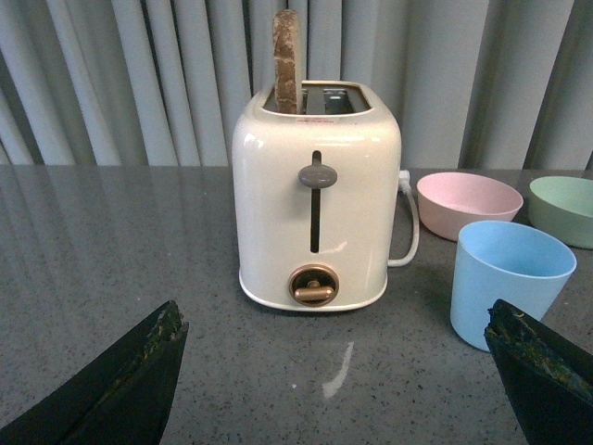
From the camera's viewpoint, is the cream toaster at (x=315, y=213) closer in than the grey table at (x=121, y=251)? Answer in JSON.
Answer: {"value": true}
How far is pixel (x=354, y=314) from the cream toaster at (x=315, y=213), in mm? Answer in JSON.
Answer: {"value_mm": 112}
Estimate depth: pixel (x=43, y=204). Answer in mm. Answer in JSON.
Answer: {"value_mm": 519}
